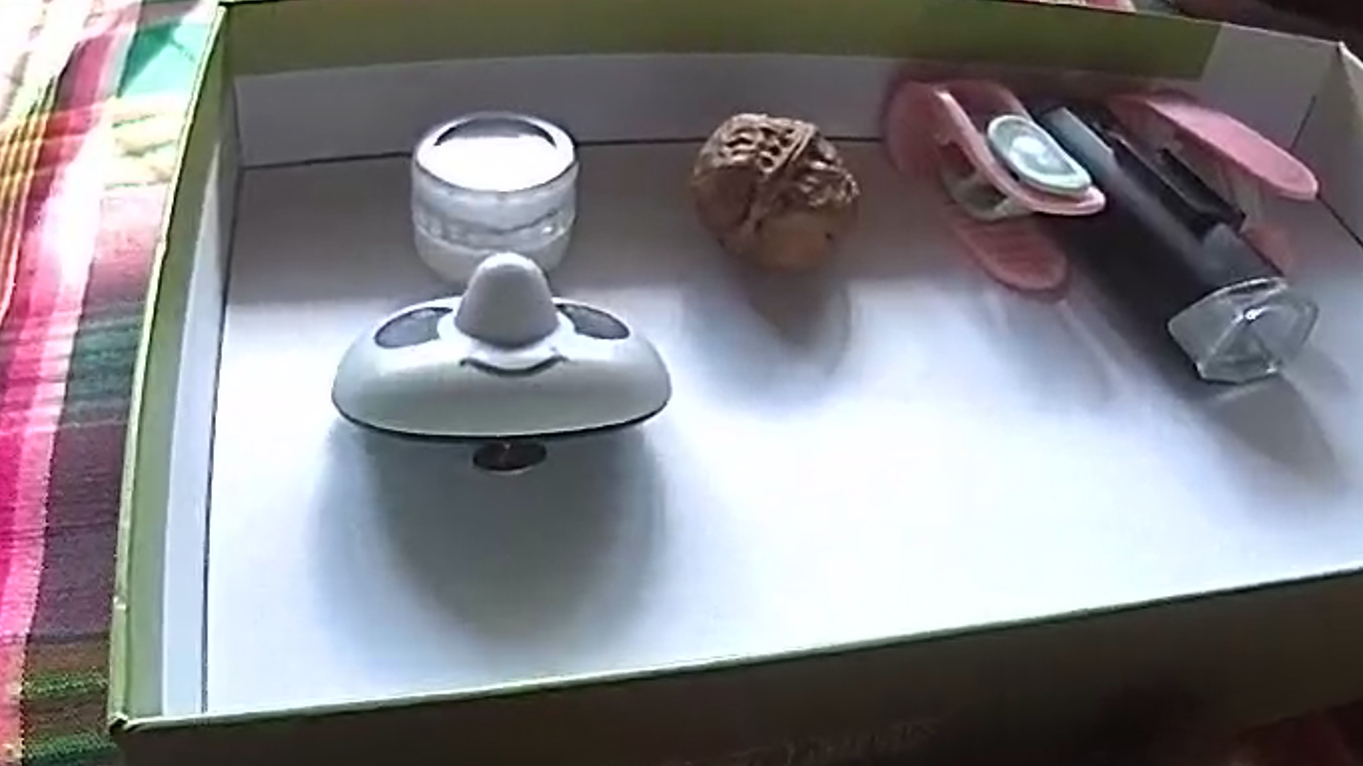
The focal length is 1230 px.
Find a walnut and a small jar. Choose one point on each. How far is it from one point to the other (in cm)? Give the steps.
Walnut: pixel (775, 194), depth ≈ 18.8 cm
Small jar: pixel (499, 184), depth ≈ 17.9 cm
Gap in the image plane ≈ 4.2 cm
Depth gap = 18.8 - 17.9 = 0.9 cm
Total distance = sqrt(gap in the image plane^2 + depth gap^2) = sqrt(4.2^2 + 0.9^2) = 4.3 cm
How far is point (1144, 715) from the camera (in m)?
0.140
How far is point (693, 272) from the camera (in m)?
0.201
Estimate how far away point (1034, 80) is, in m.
0.238
